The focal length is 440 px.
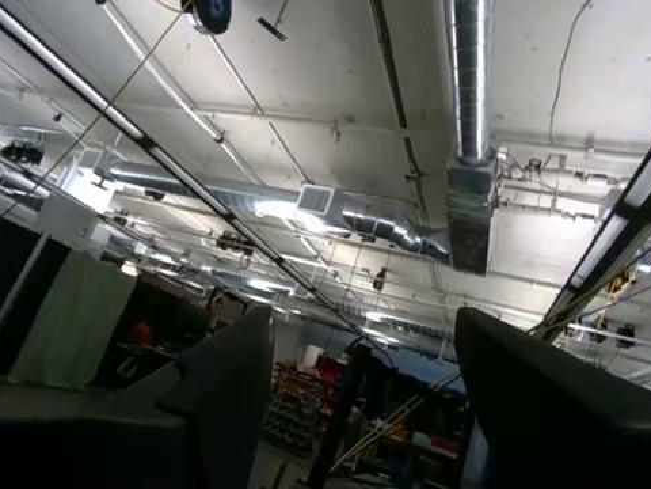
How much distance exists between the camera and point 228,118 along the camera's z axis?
372.4 centimetres

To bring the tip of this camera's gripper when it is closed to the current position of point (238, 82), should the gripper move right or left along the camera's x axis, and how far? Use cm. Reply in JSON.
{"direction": "left", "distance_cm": 65.6}

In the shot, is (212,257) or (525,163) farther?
(212,257)

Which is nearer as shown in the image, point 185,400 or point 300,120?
point 185,400

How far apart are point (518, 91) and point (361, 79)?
954 mm

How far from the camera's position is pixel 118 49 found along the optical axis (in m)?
3.262

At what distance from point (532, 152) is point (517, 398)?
319.8cm

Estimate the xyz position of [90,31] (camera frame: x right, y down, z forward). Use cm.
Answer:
(-171.1, -154.3, 318.2)

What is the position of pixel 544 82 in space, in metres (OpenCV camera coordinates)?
(1.200, -0.888, 2.394)

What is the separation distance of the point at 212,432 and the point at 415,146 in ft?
11.086

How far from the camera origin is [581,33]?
81.83 inches

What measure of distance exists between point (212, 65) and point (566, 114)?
2.357m

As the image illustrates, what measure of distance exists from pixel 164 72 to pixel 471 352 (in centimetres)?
378.4

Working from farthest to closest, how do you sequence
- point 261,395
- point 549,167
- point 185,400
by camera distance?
point 549,167 → point 261,395 → point 185,400

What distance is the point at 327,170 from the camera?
13.181ft

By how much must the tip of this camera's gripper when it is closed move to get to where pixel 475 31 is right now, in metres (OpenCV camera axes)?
(0.638, -0.938, 1.786)

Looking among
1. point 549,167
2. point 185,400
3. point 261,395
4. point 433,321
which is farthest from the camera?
point 433,321

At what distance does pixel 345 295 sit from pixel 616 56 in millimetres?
4230

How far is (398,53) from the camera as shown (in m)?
2.558

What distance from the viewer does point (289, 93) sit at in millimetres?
3187

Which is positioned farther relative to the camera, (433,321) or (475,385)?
(433,321)

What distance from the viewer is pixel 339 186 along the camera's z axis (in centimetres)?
420.5

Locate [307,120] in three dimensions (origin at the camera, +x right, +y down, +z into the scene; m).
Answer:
(-0.142, -0.961, 3.414)

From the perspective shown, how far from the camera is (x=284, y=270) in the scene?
18.157 feet

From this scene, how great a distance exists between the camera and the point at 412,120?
3.047 metres

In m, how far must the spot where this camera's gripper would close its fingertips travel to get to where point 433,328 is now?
5.852

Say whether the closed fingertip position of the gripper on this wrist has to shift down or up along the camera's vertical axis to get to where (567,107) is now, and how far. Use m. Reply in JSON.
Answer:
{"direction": "up", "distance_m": 0.803}
